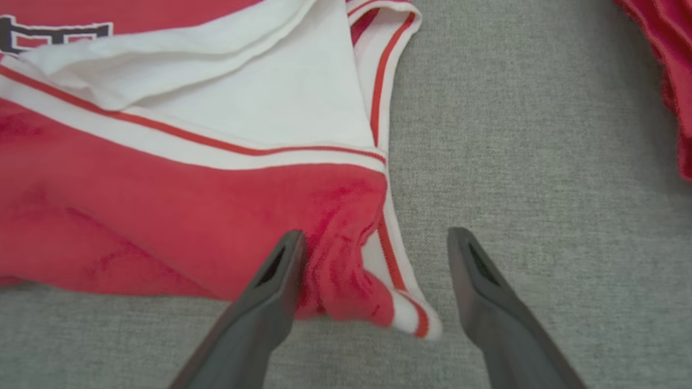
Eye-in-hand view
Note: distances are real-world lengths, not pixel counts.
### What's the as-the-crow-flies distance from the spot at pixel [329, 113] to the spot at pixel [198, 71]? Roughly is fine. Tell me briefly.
My estimate is 59 mm.

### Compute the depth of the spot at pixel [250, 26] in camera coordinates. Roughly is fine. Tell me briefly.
The depth is 159 mm.

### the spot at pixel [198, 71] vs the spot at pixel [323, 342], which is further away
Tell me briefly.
The spot at pixel [198, 71] is further.

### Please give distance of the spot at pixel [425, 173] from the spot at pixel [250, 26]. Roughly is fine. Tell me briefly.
Straight line: 100 mm.

